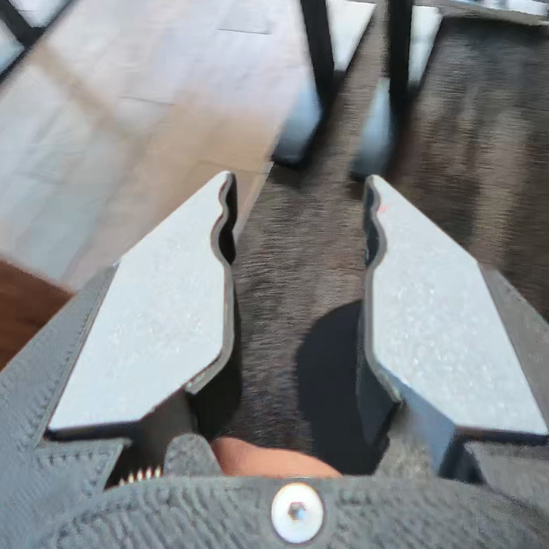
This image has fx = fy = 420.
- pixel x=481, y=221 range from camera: 31.5 in.
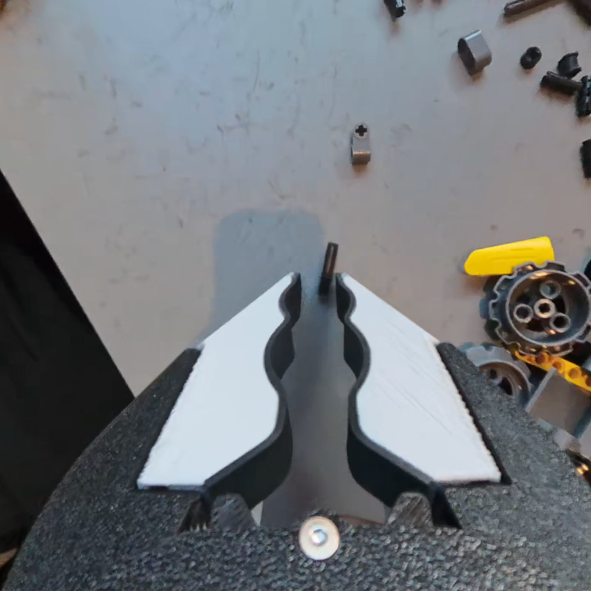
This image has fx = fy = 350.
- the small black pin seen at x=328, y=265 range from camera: 5.9 in.
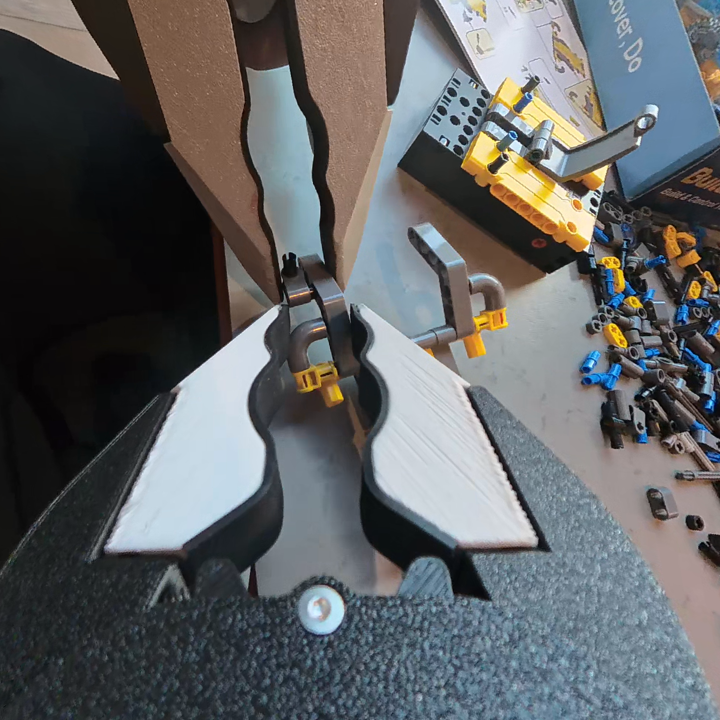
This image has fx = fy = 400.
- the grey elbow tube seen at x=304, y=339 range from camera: 5.5 in.
